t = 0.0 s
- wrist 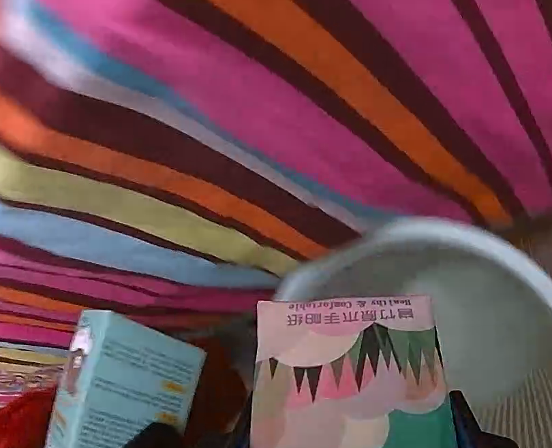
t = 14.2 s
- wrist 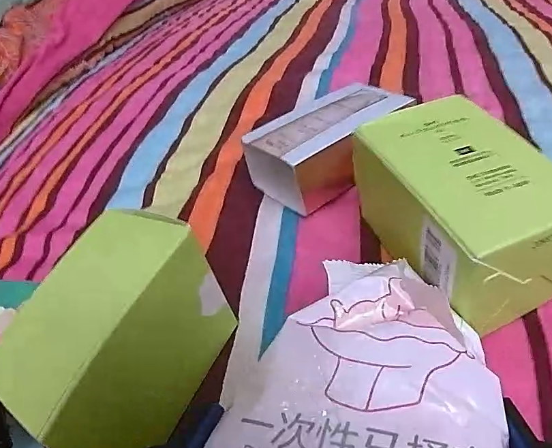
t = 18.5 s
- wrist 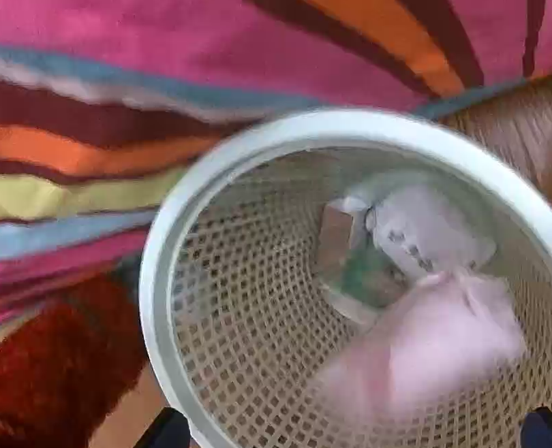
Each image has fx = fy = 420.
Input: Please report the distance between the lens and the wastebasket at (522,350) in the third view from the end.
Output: 34.7 centimetres
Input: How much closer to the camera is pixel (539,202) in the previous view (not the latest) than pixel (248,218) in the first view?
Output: 8.9 centimetres
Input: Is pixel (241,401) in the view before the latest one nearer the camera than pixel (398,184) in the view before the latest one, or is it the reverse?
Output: pixel (241,401) in the view before the latest one
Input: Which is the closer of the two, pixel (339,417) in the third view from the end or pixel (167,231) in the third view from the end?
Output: pixel (339,417) in the third view from the end
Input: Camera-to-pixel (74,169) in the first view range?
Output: 14.5 centimetres
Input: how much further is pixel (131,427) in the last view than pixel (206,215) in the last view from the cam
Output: 45.0 centimetres
